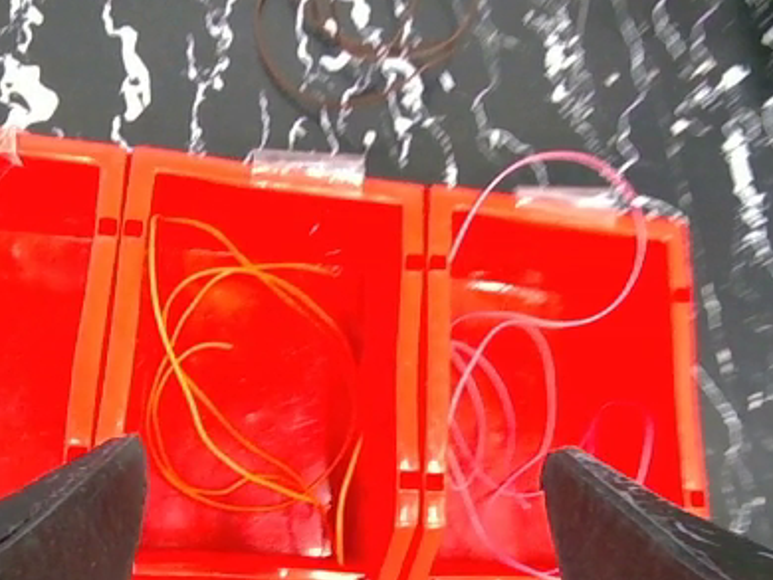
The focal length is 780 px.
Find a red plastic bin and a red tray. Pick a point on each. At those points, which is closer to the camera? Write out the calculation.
Red plastic bin: at (270, 561), depth ≈ 31.9 cm
Red tray: at (540, 258), depth ≈ 36.4 cm
Compare the depths: 31.9 < 36.4
Closer to the camera: red plastic bin
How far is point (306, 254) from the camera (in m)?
0.369
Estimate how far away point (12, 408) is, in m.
0.344
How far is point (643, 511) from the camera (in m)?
0.110
